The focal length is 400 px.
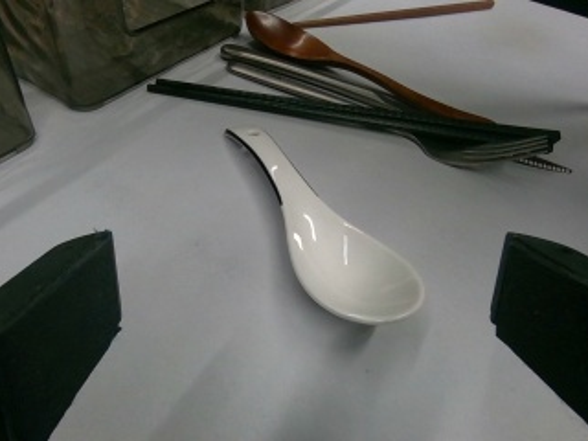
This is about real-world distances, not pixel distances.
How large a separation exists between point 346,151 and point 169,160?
3.75 inches

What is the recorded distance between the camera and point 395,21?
36.5cm

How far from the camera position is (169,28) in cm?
22.7

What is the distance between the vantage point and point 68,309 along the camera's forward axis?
0.068m

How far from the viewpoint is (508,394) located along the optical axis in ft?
0.480

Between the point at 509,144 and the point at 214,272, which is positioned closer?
the point at 214,272

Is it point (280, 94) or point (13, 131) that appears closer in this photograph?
point (13, 131)

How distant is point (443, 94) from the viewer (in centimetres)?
28.8

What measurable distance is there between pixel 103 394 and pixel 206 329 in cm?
3.8

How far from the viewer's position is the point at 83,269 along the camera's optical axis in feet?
0.235

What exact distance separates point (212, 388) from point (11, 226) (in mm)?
104

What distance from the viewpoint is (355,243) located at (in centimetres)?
16.4

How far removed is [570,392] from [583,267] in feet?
0.072

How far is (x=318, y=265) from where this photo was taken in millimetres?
154

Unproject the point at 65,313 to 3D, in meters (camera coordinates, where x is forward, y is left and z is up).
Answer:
(0.067, 0.040, -0.016)

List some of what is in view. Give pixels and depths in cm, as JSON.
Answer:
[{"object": "brown wooden spoon", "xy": [313, 50], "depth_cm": 27.2}, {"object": "silver fork", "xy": [478, 151], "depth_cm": 22.9}, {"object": "glossy white soup spoon", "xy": [322, 248], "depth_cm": 15.9}]

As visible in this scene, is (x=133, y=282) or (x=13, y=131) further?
(x=13, y=131)

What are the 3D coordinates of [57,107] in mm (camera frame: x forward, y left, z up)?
(204, 126, 60)
